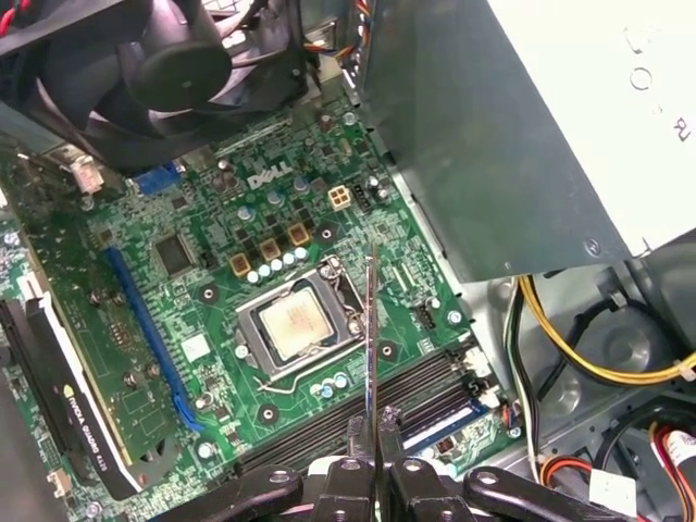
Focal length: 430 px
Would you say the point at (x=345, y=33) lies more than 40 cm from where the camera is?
Nope.
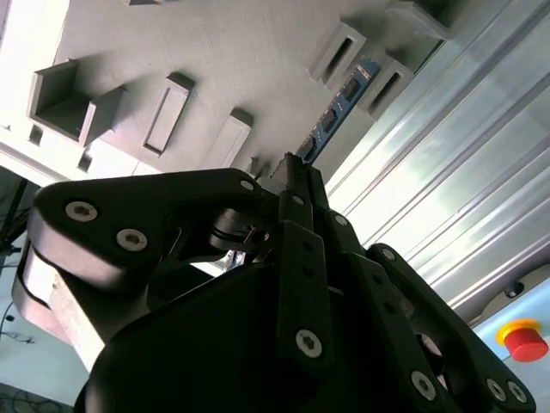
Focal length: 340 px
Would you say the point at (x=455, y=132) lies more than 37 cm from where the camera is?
Nope.
